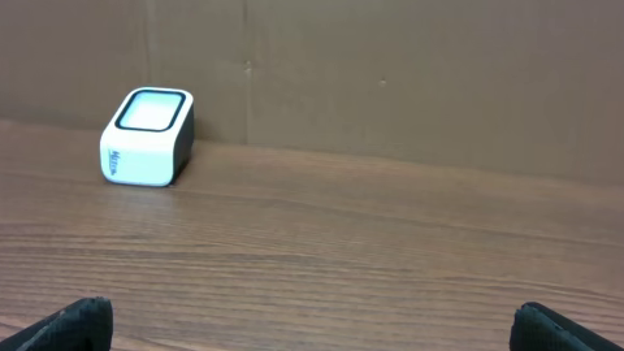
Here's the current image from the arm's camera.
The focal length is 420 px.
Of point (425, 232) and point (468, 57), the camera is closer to point (425, 232).
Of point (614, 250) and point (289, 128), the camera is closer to point (614, 250).
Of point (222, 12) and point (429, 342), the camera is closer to point (429, 342).
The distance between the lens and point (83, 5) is 59.4 cm.
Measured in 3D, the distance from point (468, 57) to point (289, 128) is 26.8 cm.
